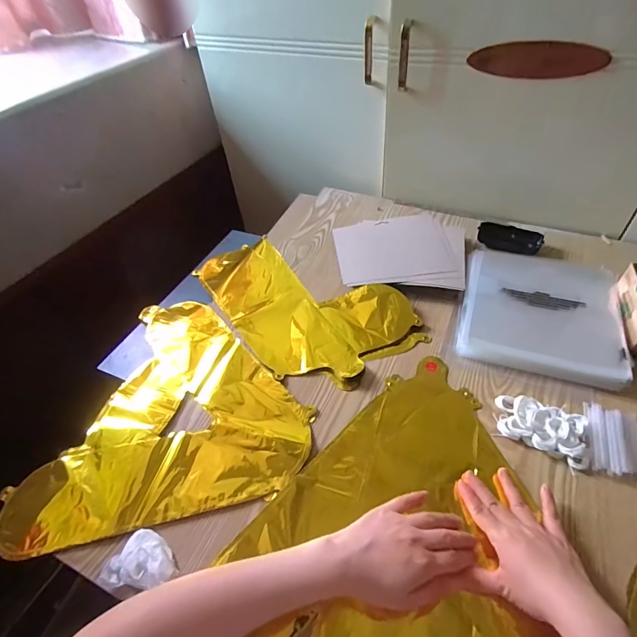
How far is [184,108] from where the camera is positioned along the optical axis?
3.626ft

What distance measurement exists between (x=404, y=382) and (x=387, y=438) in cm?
8.9

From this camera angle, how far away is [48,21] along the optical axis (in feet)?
4.12

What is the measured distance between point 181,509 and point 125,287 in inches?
30.43

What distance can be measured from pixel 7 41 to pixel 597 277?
1.71 metres

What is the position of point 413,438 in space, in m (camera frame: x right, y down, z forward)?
(0.119, 0.152, 0.484)

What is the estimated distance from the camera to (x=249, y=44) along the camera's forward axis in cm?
102.3

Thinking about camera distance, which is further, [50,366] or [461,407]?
[50,366]

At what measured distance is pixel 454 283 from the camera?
64.3 centimetres

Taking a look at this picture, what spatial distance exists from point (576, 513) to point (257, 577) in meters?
0.34

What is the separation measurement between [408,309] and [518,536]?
336mm

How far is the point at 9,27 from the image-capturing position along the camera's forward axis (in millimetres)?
1186

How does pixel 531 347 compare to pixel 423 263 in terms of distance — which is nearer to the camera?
pixel 531 347

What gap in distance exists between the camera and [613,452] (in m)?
0.45

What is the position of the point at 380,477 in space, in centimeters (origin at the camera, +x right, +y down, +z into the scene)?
(7.4, 19.0, 46.0)

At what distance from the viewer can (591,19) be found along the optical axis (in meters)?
1.12

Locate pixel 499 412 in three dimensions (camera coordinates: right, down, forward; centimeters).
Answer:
(23.4, 12.1, 49.5)

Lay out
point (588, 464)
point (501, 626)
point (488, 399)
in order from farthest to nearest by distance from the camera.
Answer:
point (488, 399), point (588, 464), point (501, 626)

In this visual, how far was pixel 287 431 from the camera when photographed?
1.645 ft

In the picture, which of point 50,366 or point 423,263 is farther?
point 50,366

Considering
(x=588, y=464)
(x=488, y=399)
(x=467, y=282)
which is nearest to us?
(x=588, y=464)

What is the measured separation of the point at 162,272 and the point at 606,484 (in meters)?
1.11

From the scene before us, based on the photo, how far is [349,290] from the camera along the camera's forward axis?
65.6 centimetres
